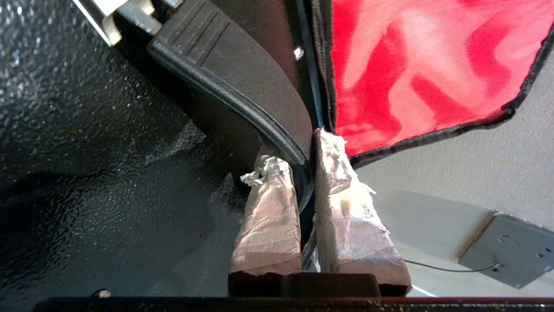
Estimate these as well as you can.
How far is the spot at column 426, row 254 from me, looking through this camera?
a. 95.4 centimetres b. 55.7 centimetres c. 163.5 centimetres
b

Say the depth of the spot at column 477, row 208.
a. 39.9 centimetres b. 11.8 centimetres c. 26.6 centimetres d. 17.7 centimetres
a

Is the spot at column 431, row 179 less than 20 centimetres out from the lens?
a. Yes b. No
b

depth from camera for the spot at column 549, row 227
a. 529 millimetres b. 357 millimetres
b

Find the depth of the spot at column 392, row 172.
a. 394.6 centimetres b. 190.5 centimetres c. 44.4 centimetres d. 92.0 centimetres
c

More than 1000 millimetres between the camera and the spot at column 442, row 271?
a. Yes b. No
b

